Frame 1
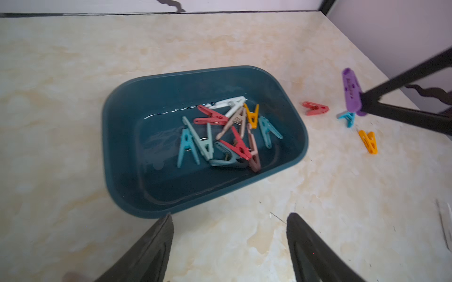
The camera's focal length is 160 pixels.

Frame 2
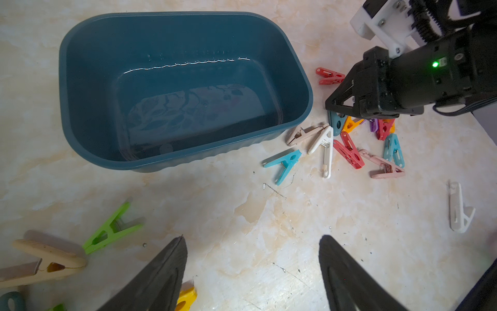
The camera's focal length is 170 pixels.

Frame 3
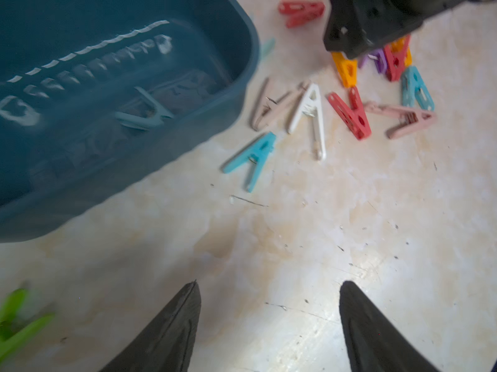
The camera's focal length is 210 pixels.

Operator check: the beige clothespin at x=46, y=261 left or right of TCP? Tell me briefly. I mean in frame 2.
Going by the photo, left.
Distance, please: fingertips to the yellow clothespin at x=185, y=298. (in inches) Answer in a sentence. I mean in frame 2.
The gap is 4.7 inches.
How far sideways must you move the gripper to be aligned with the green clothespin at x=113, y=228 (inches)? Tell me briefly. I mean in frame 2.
Looks like 5.3 inches left.
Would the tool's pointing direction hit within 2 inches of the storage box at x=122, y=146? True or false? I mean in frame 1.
False.
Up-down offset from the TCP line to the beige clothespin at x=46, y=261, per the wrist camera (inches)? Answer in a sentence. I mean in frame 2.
Shift 2.3 inches down to line up.
